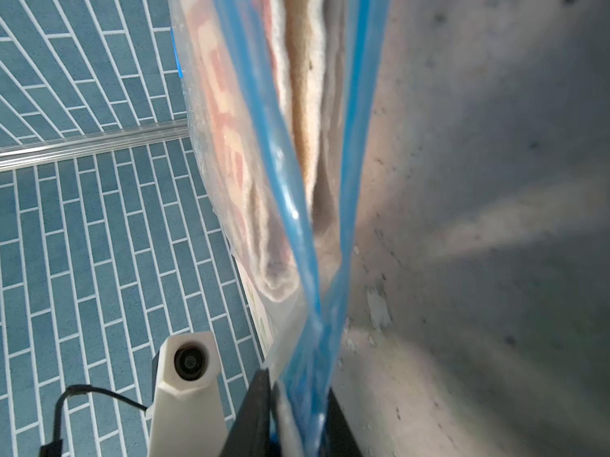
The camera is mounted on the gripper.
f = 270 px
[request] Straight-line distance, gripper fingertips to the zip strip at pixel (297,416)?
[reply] 2.0 centimeters
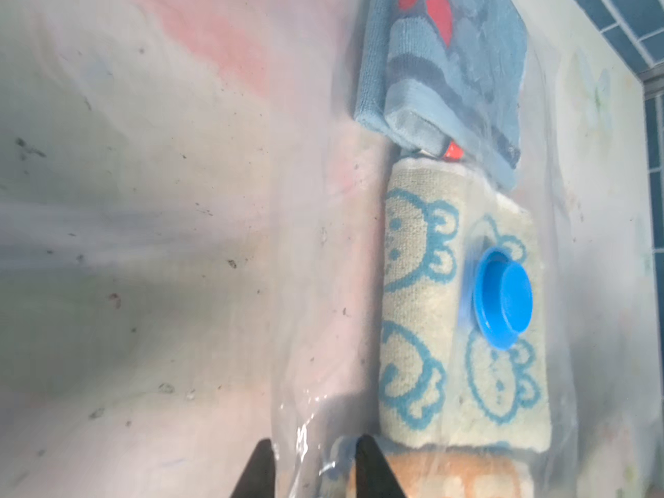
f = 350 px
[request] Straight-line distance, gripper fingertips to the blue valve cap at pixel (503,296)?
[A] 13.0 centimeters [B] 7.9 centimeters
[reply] A
